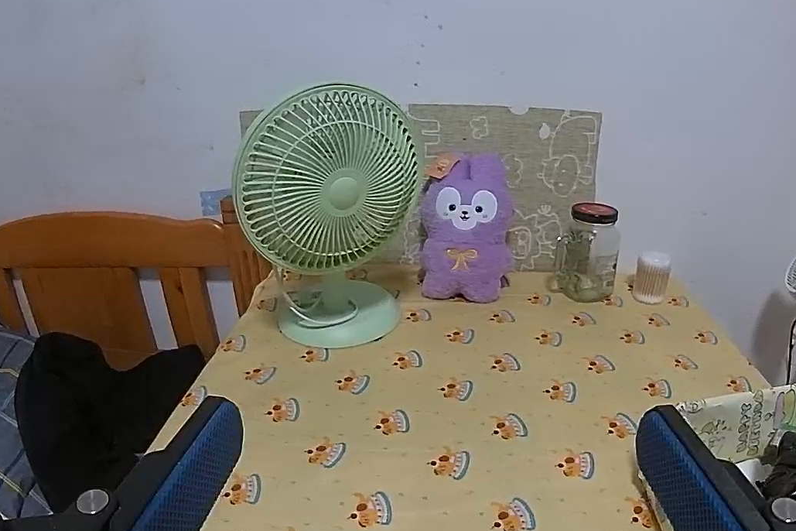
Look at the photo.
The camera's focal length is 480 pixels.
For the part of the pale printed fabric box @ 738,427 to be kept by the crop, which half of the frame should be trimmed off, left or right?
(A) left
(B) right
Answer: (A) left
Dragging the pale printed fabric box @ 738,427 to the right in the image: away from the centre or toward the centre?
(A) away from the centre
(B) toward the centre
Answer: (A) away from the centre
